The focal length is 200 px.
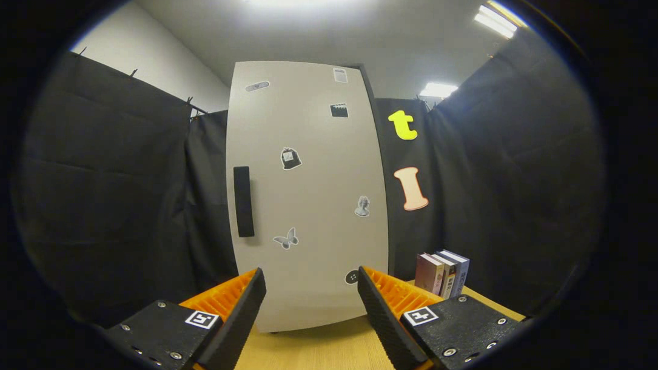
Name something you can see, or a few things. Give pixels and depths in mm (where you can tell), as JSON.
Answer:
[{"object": "cabinet door", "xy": [308, 196], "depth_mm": 395}, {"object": "books", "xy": [437, 273], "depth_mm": 505}, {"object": "wooden table", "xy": [314, 361]}]

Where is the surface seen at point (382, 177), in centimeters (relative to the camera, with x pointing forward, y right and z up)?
(45.6, 12.7, 2.0)

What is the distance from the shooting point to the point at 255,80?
380 millimetres

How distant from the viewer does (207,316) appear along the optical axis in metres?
0.059

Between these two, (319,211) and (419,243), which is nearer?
(319,211)

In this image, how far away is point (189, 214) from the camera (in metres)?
0.892

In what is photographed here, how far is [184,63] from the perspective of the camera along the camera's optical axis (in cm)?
116.0

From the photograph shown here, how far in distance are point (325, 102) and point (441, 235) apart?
3.642 feet

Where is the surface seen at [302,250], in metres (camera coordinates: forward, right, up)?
(0.377, -0.052, -0.150)

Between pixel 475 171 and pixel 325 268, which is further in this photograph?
pixel 475 171

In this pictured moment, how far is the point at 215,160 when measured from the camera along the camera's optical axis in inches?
40.45

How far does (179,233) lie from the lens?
2.654 ft

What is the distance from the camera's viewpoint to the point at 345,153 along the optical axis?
1.424 feet

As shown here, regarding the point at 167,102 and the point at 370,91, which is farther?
the point at 167,102

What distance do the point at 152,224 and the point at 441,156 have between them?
5.796ft

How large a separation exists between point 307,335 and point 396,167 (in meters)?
1.158

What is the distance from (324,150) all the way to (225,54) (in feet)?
7.202

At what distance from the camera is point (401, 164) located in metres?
1.248
